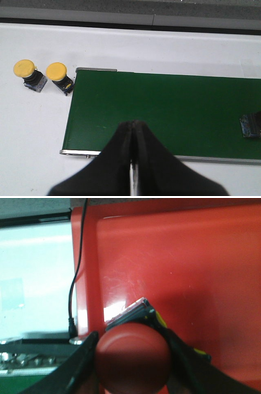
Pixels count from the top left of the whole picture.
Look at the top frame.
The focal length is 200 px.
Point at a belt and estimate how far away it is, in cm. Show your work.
Pixel: (163, 114)
Edge pixels: (69, 111), (251, 121)
Size in the image = √((251 − 69)² + (121 − 111)²) = 182 px
Physical size ≈ 30.4 cm
Distance = focal length × physical size / size in the image = 200 × 30.4 / 182 = 33.4 cm
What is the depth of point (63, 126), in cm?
40.3
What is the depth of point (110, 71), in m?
0.381
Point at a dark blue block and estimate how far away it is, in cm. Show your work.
Pixel: (251, 124)
Edge pixels: (250, 113), (250, 137)
Size in the image = 137 − 113 = 24 px
Physical size ≈ 3.8 cm
Distance = focal length × physical size / size in the image = 200 × 3.8 / 24 = 31.7 cm
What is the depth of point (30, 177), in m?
0.363
